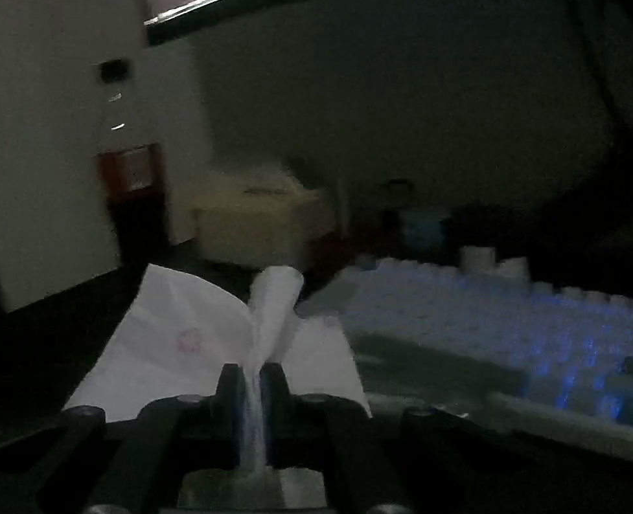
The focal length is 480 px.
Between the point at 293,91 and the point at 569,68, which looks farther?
the point at 293,91

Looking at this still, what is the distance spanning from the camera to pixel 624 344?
258 millimetres

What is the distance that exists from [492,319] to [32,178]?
1042mm

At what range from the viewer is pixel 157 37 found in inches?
14.87

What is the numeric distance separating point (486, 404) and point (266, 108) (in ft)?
1.76

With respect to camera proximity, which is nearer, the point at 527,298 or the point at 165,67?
the point at 527,298

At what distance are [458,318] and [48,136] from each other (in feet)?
3.36

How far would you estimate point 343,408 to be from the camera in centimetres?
9.4

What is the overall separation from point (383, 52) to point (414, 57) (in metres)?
0.04

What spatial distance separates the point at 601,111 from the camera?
410 millimetres

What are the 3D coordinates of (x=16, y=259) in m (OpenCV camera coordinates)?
(-0.692, 0.007, 0.968)

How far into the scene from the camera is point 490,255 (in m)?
0.41

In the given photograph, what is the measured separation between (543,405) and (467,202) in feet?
1.10

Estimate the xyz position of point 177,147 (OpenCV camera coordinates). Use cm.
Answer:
(-23.7, -19.1, 79.8)

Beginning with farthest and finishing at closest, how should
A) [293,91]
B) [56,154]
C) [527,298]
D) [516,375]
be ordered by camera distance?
[56,154], [293,91], [527,298], [516,375]

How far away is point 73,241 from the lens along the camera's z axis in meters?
1.06

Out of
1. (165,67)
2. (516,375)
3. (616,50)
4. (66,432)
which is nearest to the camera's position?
(66,432)

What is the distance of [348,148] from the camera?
61.3 centimetres

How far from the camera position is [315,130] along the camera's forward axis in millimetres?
632

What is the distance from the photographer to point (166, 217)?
0.43 m

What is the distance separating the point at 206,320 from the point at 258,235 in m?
0.35

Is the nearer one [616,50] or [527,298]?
[527,298]

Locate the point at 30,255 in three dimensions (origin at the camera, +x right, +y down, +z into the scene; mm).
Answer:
(-667, -3, 992)
